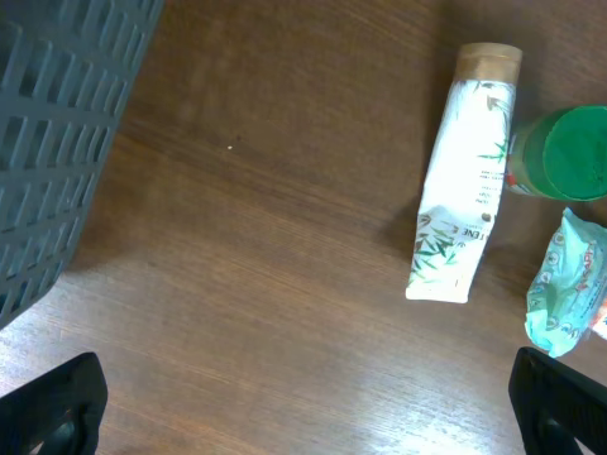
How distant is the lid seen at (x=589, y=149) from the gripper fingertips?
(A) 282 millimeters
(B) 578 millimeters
(A) 282 millimeters
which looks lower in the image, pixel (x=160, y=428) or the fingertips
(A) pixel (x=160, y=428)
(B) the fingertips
(A) pixel (x=160, y=428)
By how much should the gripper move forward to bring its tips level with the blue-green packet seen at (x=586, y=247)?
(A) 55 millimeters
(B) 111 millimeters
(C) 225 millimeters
(C) 225 millimeters
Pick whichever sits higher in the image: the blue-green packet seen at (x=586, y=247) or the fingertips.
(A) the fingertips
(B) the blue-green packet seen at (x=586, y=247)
(B) the blue-green packet seen at (x=586, y=247)
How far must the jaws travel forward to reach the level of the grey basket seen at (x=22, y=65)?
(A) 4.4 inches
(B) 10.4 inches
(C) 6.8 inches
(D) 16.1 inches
(A) 4.4 inches
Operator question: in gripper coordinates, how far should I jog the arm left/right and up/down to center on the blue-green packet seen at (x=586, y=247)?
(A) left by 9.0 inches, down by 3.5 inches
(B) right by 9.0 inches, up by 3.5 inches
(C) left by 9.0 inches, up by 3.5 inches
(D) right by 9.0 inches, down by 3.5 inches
(D) right by 9.0 inches, down by 3.5 inches
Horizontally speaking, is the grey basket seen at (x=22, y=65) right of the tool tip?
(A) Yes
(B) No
(B) No
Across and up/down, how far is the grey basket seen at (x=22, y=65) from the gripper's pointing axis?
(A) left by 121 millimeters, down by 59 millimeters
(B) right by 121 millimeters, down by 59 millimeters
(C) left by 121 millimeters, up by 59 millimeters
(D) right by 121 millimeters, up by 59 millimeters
(C) left by 121 millimeters, up by 59 millimeters
